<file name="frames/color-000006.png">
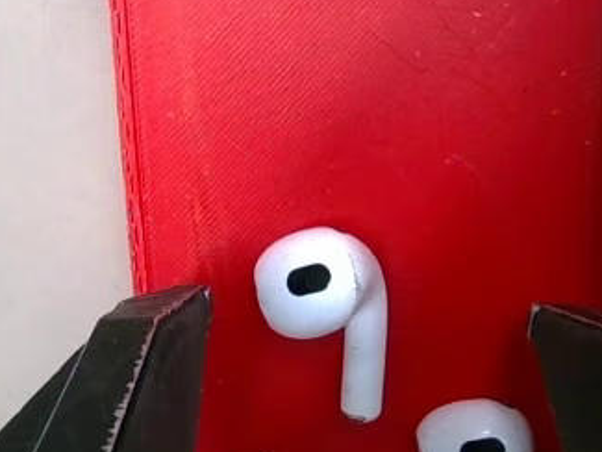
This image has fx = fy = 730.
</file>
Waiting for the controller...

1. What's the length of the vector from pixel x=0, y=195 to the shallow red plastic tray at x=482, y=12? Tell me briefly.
Around 7.5 cm, point to point.
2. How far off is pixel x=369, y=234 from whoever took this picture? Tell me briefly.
The camera is 10.8 cm from pixel x=369, y=234.
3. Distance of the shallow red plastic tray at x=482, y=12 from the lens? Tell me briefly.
Approximately 10.5 cm.
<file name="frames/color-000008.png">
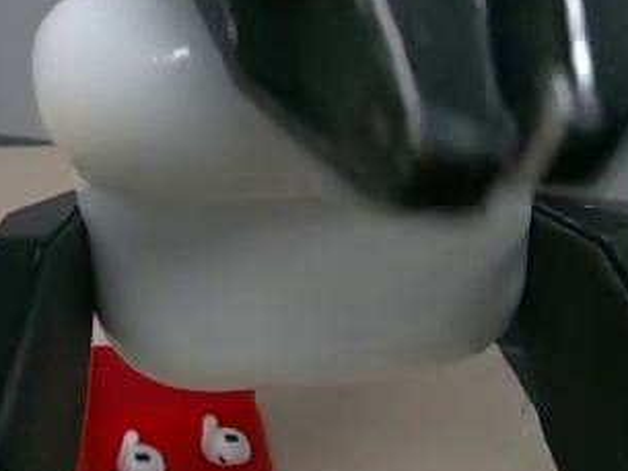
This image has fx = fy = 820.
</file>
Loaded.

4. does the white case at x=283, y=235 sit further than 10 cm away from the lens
no
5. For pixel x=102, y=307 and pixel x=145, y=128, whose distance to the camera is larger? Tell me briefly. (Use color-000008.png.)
I think pixel x=102, y=307.
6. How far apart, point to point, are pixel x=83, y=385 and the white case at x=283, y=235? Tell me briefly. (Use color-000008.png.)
They're about 2.8 cm apart.
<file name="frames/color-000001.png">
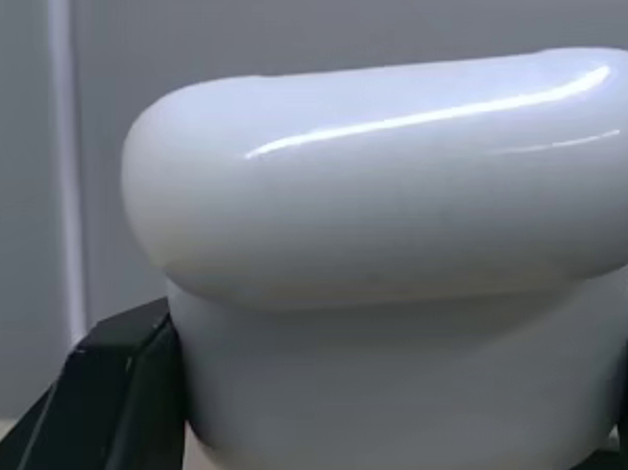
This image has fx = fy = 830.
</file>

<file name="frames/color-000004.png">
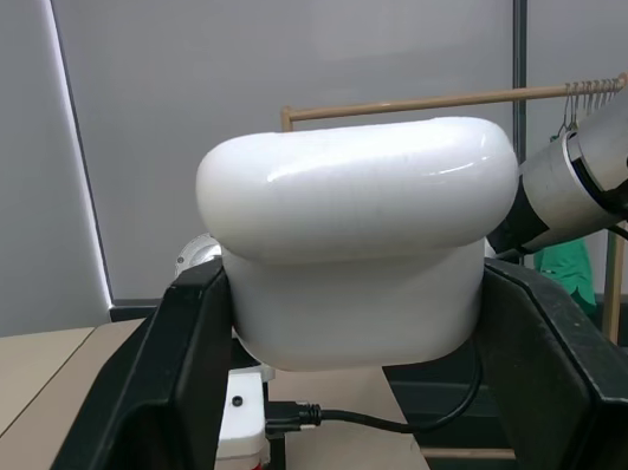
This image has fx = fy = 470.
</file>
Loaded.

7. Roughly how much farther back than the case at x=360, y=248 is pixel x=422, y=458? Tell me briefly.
It's 25.3 cm farther away.
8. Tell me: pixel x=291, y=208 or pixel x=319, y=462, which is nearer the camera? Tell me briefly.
Looks like pixel x=291, y=208.
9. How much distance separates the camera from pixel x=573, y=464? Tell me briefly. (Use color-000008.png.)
Estimated at 8.2 cm.
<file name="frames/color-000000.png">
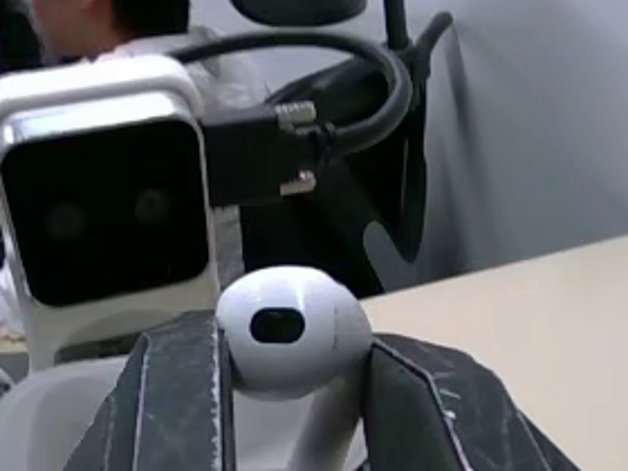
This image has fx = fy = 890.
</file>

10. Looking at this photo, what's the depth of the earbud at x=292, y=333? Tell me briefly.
Around 9.8 cm.
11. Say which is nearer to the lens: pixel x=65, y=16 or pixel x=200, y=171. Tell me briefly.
I'd say pixel x=200, y=171.
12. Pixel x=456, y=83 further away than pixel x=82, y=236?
yes
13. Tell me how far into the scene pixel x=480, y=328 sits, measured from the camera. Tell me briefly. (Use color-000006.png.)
10.9 cm.
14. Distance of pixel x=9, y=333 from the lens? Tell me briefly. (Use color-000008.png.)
6.6 cm from the camera.
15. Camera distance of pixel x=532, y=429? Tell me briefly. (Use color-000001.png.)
Its depth is about 8.8 cm.
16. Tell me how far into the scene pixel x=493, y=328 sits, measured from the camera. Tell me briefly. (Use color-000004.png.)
8.8 cm from the camera.
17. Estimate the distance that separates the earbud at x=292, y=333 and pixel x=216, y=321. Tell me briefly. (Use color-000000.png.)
My estimate is 1.0 cm.
